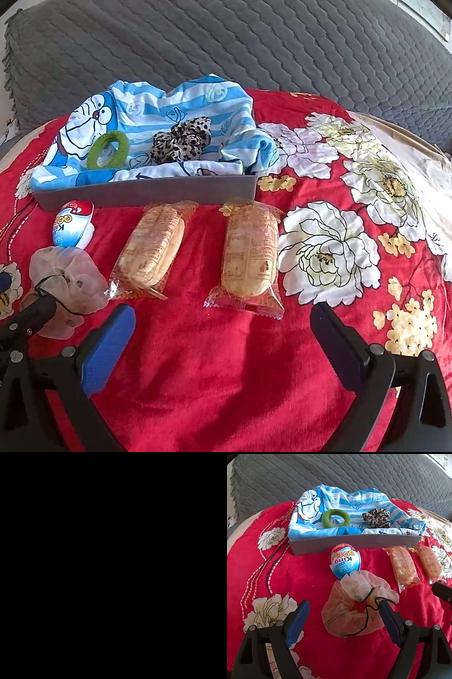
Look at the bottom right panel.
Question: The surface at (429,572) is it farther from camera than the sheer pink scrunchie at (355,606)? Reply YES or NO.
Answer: YES

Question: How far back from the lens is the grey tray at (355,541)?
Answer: Approx. 0.202 metres

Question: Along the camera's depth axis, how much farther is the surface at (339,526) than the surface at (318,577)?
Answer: Approx. 0.075 metres

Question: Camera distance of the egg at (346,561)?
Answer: Approx. 0.156 metres

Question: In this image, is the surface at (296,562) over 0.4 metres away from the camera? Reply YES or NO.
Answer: NO

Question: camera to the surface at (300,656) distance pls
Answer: Approx. 0.092 metres

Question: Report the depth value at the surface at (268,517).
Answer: Approx. 0.317 metres

